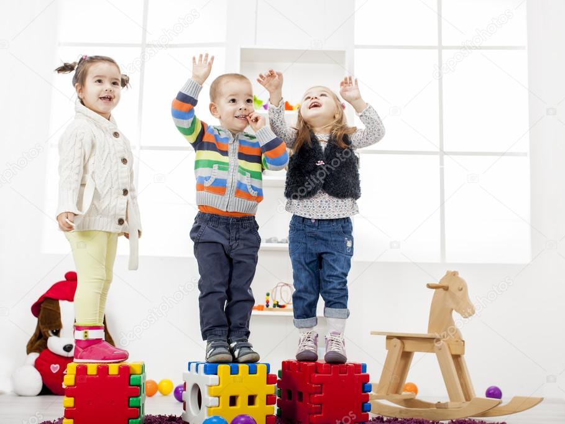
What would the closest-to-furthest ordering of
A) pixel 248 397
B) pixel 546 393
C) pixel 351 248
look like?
pixel 248 397 < pixel 351 248 < pixel 546 393

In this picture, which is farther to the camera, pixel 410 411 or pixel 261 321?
pixel 261 321

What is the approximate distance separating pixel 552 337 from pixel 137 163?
98.3 inches

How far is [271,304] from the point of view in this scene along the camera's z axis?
3145 millimetres

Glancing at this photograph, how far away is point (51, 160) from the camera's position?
341cm

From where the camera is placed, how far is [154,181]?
340 cm

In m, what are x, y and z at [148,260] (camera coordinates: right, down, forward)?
(-0.75, 0.27, 3.30)

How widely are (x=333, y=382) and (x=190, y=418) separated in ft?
1.61

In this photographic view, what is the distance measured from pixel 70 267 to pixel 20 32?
139 cm

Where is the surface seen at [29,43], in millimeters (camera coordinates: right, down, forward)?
(-1465, -973, 3416)

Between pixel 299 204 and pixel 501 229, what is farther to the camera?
pixel 501 229

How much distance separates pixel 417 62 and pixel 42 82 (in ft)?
7.21

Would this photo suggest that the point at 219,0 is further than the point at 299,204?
Yes

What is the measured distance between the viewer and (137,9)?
3.54 m

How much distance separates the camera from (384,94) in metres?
3.49

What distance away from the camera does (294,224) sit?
222cm

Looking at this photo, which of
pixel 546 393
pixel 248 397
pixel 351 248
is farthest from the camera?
pixel 546 393

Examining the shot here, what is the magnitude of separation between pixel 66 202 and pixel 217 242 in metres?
0.51

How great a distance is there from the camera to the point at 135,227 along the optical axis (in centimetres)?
210

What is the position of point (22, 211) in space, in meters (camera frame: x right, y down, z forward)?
(-1.46, 0.00, 3.31)

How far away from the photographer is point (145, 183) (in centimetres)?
340

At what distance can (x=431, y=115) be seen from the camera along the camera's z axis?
11.4ft

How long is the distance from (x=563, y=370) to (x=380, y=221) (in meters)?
1.25
